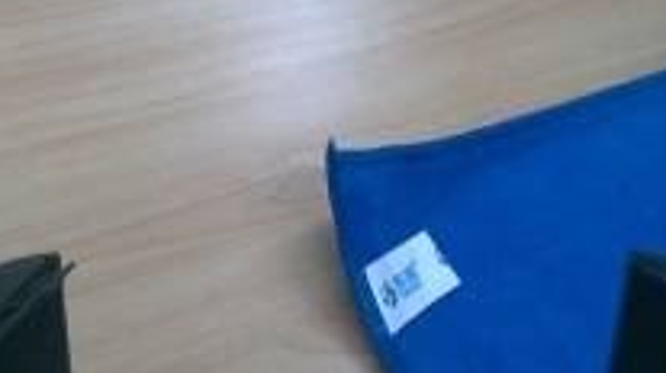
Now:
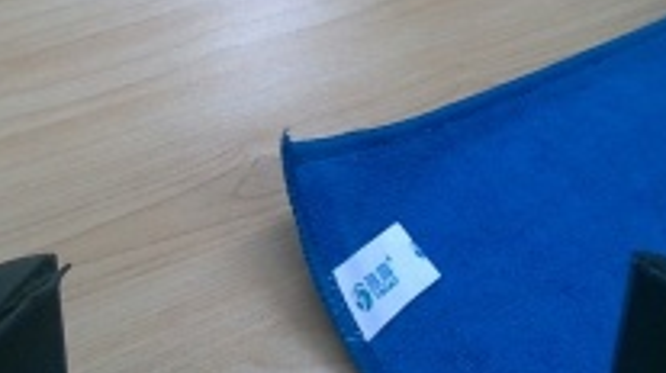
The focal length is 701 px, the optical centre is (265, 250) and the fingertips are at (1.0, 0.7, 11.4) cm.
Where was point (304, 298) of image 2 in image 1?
[336, 293]
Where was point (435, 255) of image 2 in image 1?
[457, 264]
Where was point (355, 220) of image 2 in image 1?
[386, 225]
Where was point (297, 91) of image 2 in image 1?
[335, 110]
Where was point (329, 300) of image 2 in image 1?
[359, 294]
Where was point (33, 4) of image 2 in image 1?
[103, 19]
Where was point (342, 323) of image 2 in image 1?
[369, 316]
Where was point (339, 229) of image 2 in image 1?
[372, 233]
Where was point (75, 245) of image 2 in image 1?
[129, 233]
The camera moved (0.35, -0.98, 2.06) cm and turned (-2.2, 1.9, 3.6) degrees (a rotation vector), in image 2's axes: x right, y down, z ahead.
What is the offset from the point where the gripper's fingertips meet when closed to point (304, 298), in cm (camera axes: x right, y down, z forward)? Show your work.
In image 1: (336, 293)
Lens distortion: small
Corrected for the turn = (336, 293) rotated by (2.2, -1.9, -3.6) degrees = (314, 262)
Shift in y = 262 − 298 = -36 px
Pixels from centre = 262 − 250 = 12 px
Depth = (focal length × move down − pixels from centre × move ahead) / shift = (701 × (-0.98) − 12 × 2.06) / (-36) = (-686.98 − 24.72) / (-36) = -711.7 / (-36) = 19.8 cm
Right of the camera = (x − centre x) × depth / focal length = (304 − 265) × 19.8 / 701 = 1.1 cm
Down from the camera = (y − centre y) × depth / focal length = (298 − 250) × 19.8 / 701 = 1.4 cm
Offset = (right, down, depth) − fingertips = (1.1, 1.4, 19.8) − (1.0, 0.7, 11.4) = (0.1, 0.7, 8.4) cm
Would closing now pinch that exact spot? no
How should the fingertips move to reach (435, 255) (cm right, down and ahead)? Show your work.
In image 1: (457, 264)
Lens distortion: small
Corrected for the turn = (457, 264) rotated by (2.2, -1.9, -3.6) degrees = (432, 226)
Shift in y = 226 − 255 = -29 px
Pixels from centre = 226 − 250 = -24 px
Depth = (focal length × move down − pixels from centre × move ahead) / shift = (701 × (-0.98) − (-24) × 2.06) / (-29) = (-686.98 − (-49.44)) / (-29) = -637.54 / (-29) = 22.0 cm
Right of the camera = (x − centre x) × depth / focal length = (435 − 265) × 22.0 / 701 = 5.3 cm
Down from the camera = (y − centre y) × depth / focal length = (255 − 250) × 22.0 / 701 = 0.2 cm
Offset = (right, down, depth) − fingertips = (5.3, 0.2, 22.0) − (1.0, 0.7, 11.4) = (4.3, -0.5, 10.6) cm
Would closing now pinch that exact spot? no
